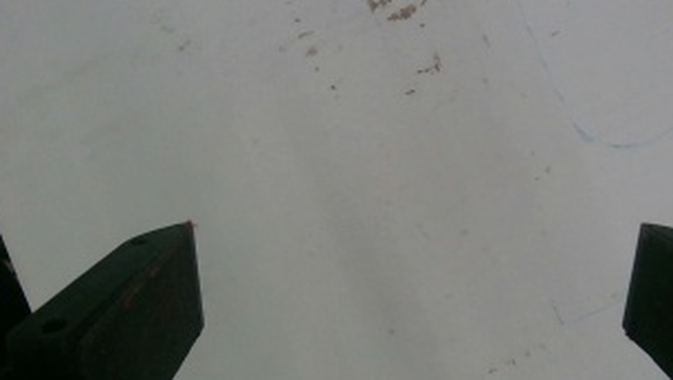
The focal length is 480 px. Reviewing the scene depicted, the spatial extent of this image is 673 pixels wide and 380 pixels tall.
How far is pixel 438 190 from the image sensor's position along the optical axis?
25.5cm

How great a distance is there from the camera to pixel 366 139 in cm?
25.8

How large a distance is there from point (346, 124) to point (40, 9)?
0.567 ft

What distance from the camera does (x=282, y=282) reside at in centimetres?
25.0

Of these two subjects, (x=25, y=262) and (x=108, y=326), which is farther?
(x=25, y=262)

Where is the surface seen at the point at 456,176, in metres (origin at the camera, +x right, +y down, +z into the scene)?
(0.065, -0.007, 0.255)

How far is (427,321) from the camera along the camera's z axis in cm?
24.8

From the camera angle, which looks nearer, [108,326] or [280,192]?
[108,326]

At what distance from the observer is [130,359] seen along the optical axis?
70 mm

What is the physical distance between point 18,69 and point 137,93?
0.063m

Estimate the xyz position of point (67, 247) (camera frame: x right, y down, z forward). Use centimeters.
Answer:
(-13.9, 3.0, 25.4)

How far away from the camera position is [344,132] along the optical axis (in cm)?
25.8

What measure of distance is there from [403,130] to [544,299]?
0.119 m

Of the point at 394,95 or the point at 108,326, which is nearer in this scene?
the point at 108,326

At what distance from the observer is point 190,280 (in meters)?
0.093

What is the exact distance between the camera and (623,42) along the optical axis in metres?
0.262

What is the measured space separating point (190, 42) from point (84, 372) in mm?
233

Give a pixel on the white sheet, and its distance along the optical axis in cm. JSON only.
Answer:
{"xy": [396, 117], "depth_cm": 25.9}
